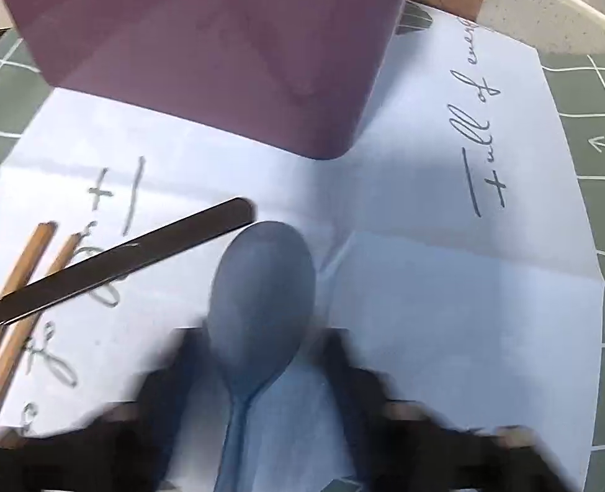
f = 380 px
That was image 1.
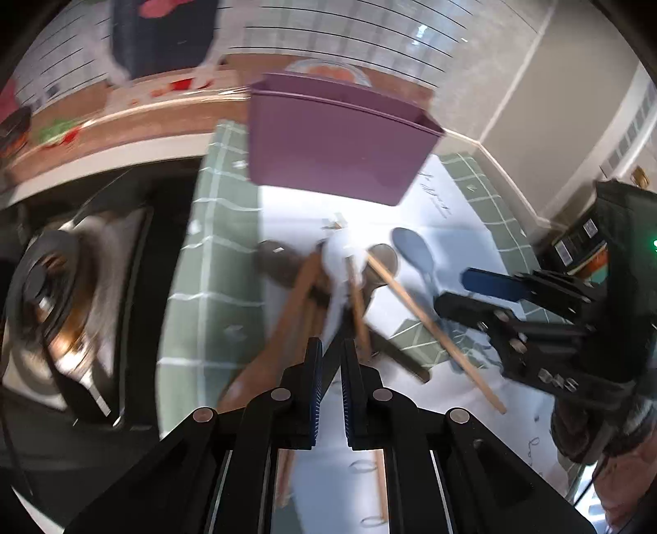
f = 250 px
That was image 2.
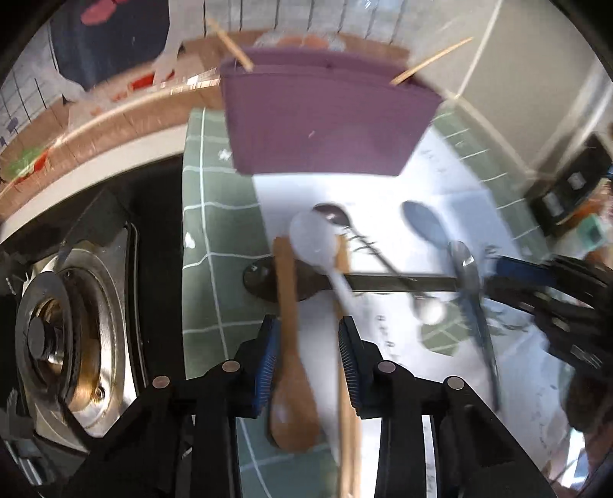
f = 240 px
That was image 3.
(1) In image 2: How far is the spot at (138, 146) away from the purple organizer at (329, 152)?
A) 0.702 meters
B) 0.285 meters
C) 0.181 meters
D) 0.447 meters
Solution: B)
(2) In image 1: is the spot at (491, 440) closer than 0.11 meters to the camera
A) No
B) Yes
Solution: B)
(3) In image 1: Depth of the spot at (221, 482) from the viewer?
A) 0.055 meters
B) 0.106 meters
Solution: B)
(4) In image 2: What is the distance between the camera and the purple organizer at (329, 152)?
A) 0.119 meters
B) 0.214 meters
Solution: B)
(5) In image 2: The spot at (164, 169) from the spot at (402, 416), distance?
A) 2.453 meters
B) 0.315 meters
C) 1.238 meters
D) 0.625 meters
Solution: B)
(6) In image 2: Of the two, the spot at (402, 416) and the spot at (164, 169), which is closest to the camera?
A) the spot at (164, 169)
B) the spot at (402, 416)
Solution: B)
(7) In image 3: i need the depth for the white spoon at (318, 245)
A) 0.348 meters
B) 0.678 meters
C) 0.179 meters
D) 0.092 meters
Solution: C)
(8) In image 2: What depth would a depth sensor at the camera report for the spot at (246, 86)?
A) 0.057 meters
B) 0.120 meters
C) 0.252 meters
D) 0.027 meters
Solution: C)
